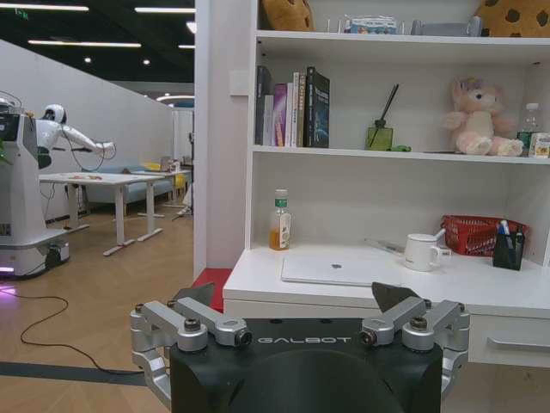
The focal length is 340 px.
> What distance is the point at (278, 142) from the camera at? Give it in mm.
1134 millimeters
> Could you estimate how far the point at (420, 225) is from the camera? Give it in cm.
132.5 centimeters
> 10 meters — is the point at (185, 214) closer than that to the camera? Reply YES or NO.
YES
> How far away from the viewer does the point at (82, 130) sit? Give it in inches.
182.1 inches
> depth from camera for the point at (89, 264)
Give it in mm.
3117 millimeters
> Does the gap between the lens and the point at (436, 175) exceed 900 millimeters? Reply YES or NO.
YES
